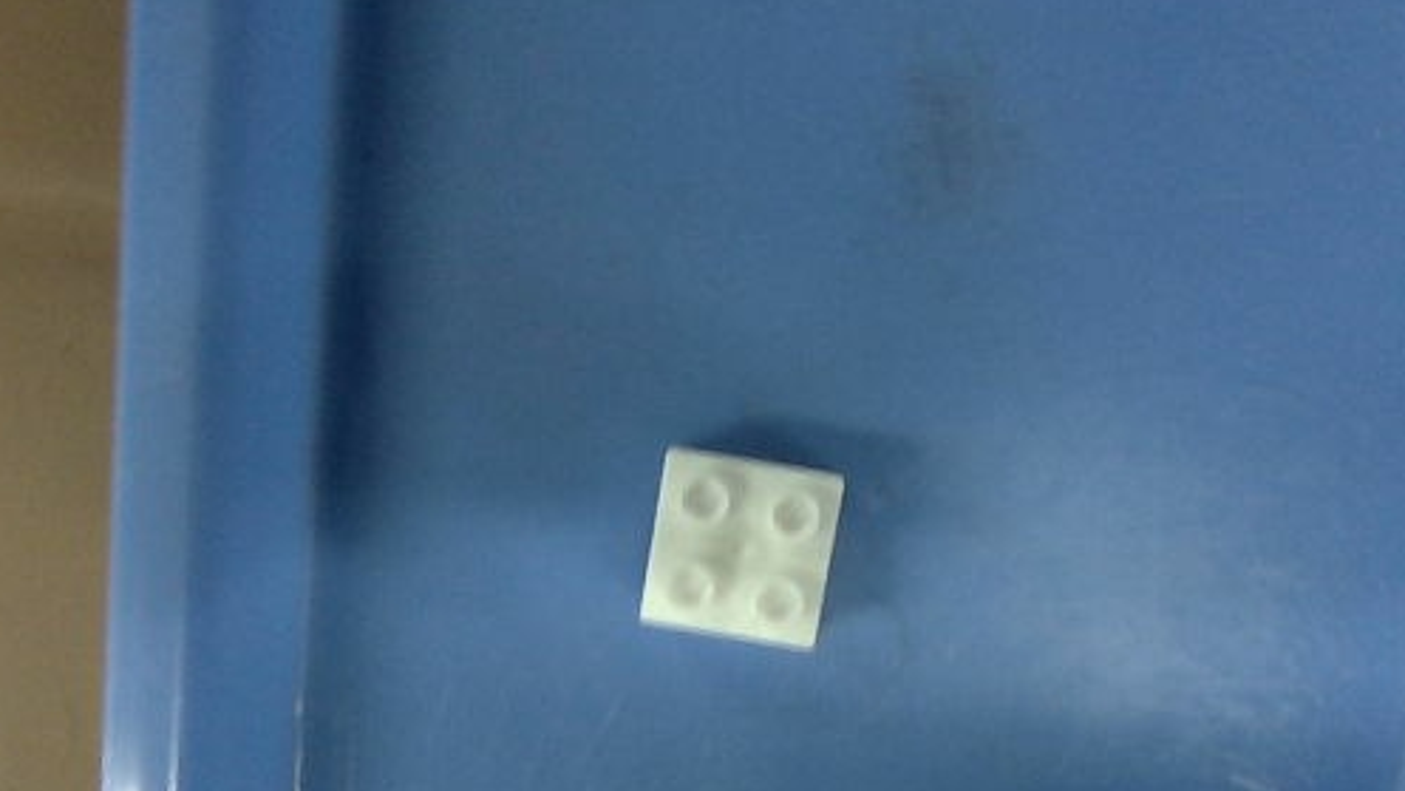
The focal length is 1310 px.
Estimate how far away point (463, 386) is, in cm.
25.5
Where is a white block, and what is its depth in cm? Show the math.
Position in the image: (740, 540)
Endpoints: (727, 637), (756, 460)
Apparent size = √((756 − 727)² + (637 − 460)²) = 179 px
True size ≈ 3.3 cm
Depth = focal length × true size ÷ apparent size = 1310 × 3.3 ÷ 179 = 24.2 cm
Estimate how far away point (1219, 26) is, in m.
0.24
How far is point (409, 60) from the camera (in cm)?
24.6
